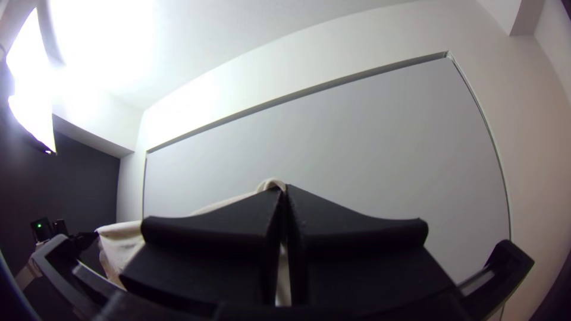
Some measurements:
Judging by eye, the spot at pixel <141, 197> is 1.026 m from the camera.
Of the spot at pixel <233, 72> and the spot at pixel <316, 172>, the one sitting further away is the spot at pixel <233, 72>.
The distance between the camera and the spot at pixel <425, 141> comes out to 0.613 m.
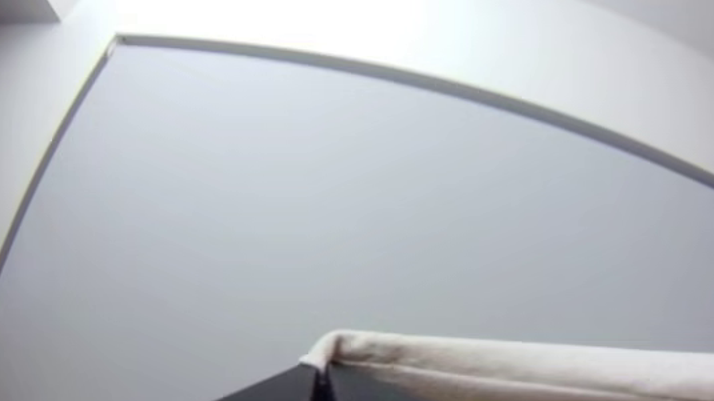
Judging by eye, the spot at pixel <605, 97> is 0.800 m from the camera.
The distance between the camera and the spot at pixel <28, 133> comes out to 0.777 m.
